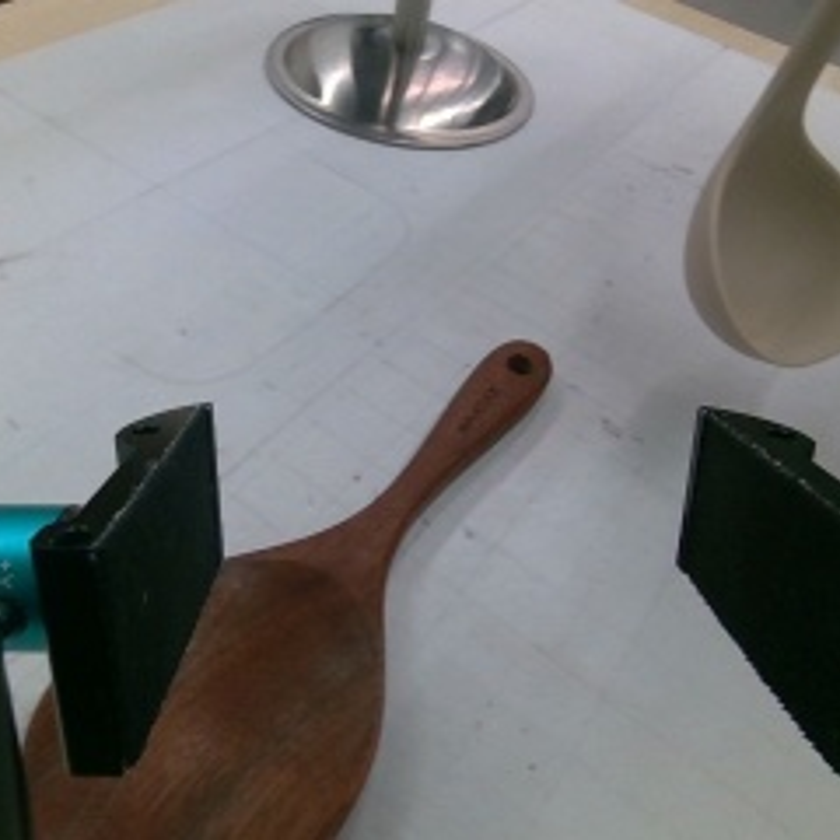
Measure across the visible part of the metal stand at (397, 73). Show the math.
Actual size ≈ 14.3 cm
Opposite edges: (267, 73), (519, 73)
Apparent size = 519 - 267 = 252 px
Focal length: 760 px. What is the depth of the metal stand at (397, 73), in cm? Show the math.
Distance from the camera = focal length × actual size / apparent size = 760 × 14.3 / 252 = 43.1 cm
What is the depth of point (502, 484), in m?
0.248
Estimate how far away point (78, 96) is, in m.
0.362
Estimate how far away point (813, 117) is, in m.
0.464
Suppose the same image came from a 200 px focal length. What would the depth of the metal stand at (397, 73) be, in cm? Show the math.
Distance from the camera = focal length × actual size / apparent size = 200 × 14.3 / 252 = 11.3 cm
